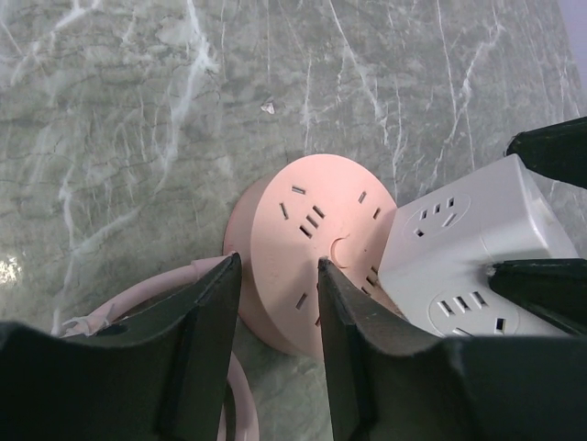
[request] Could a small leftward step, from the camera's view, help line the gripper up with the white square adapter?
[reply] no
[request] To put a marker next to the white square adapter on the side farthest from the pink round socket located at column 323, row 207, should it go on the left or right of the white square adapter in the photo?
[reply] right
